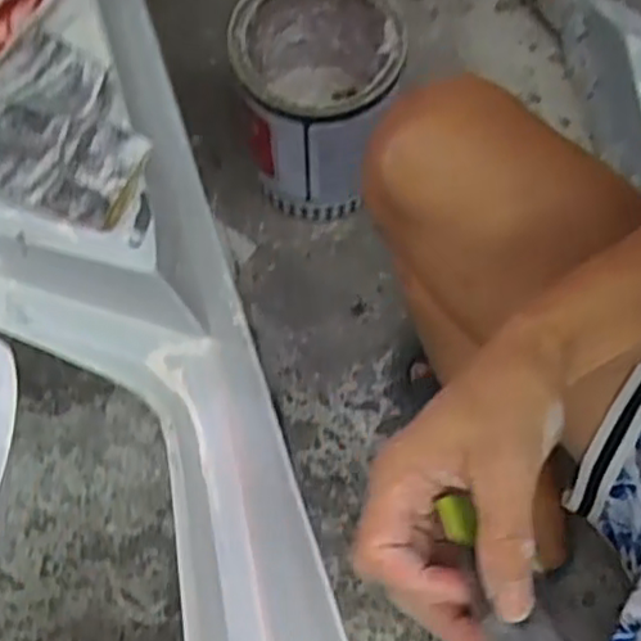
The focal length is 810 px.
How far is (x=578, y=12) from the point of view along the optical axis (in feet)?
3.115

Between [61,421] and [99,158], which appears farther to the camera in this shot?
[61,421]

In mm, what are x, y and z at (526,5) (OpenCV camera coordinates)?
(245, -373, 989)

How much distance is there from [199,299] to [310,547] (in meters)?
0.198

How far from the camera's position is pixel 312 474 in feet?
2.672

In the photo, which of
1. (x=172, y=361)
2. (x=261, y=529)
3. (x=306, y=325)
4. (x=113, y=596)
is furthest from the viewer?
(x=306, y=325)

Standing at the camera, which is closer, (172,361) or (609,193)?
(609,193)

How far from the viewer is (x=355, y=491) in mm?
812

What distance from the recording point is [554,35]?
38.15 inches

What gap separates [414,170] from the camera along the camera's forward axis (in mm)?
455

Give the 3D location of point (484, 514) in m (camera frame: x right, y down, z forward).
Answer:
(0.066, 0.077, 0.319)

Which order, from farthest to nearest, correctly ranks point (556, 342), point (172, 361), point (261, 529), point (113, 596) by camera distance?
point (113, 596) → point (172, 361) → point (261, 529) → point (556, 342)

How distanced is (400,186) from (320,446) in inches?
16.35

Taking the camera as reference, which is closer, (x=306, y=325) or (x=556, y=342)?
(x=556, y=342)

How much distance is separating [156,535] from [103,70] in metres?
0.457

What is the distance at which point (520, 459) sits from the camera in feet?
1.058

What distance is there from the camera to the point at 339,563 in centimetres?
77.9

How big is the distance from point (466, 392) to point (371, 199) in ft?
0.639

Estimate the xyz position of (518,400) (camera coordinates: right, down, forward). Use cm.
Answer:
(8.2, 3.3, 33.3)

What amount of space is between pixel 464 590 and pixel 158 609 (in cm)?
54.2

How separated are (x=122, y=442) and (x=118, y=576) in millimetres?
136

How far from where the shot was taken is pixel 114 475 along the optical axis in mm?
810

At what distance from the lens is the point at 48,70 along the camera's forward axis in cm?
56.1
